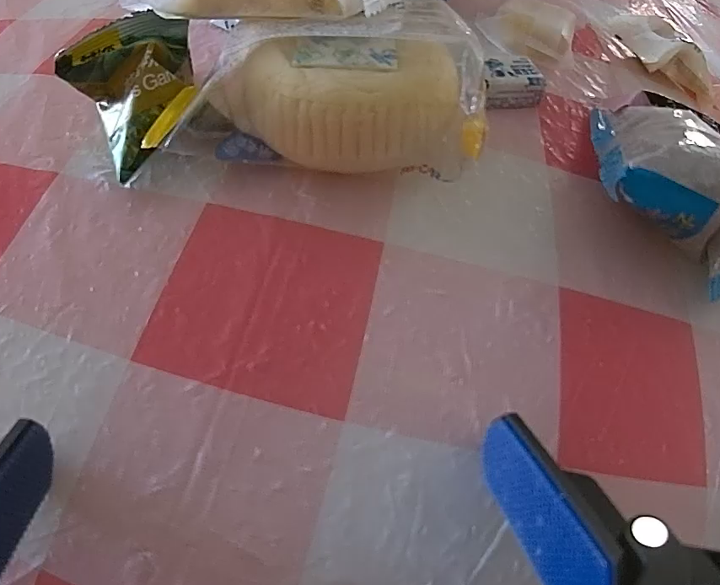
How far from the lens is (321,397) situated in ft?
0.401

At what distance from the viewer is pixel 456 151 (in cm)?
15.2

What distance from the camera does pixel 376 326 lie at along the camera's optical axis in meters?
0.135

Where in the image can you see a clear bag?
(343, 104)

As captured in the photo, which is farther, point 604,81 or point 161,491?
point 604,81

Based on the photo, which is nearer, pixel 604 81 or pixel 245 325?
pixel 245 325

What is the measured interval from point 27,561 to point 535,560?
108 millimetres

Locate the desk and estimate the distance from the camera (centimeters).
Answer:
(255, 305), 13.4 centimeters

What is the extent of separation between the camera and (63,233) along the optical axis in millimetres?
138

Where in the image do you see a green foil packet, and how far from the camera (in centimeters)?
[136,95], 13.9 centimeters

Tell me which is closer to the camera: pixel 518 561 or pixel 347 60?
pixel 518 561

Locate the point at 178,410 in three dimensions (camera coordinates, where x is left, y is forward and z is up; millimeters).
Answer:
(42, 114, -28)

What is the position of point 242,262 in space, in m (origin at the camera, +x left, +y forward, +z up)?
(0.032, 0.141, 0.008)

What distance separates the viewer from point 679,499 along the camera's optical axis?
0.117 m

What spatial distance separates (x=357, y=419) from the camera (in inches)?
4.74

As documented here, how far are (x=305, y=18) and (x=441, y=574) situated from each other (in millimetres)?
148

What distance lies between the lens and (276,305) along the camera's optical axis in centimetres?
13.5

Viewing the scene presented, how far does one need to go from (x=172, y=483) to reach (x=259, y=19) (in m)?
0.128

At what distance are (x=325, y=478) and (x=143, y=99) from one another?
11.9 cm

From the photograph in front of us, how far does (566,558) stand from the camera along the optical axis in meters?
0.078
